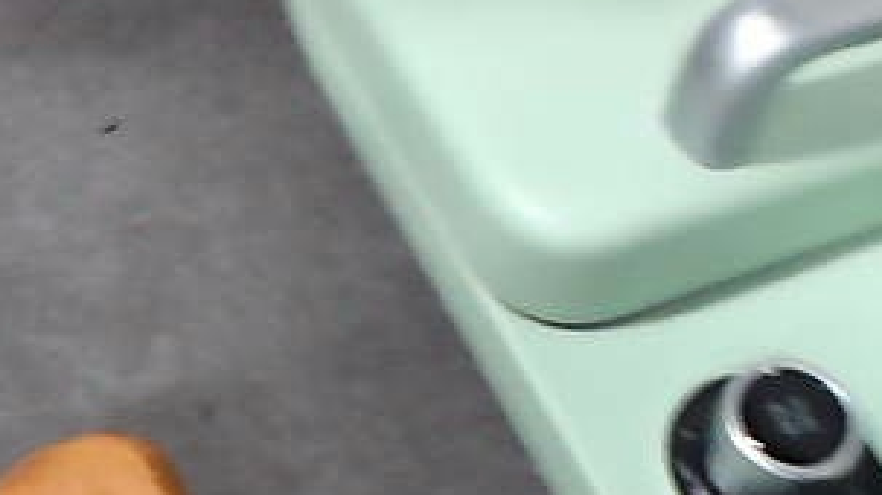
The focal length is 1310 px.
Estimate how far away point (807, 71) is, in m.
0.322
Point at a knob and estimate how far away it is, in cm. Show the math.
Pixel: (781, 435)
Opposite edges: (718, 412), (848, 477)
Size in the image = sqrt((848 - 718)**2 + (477 - 412)**2) = 145 px
Actual size ~ 3.2 cm
Distance from the camera = focal length * actual size / size in the image = 1310 * 3.2 / 145 = 28.9 cm
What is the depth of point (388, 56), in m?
0.331
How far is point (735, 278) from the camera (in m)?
0.336
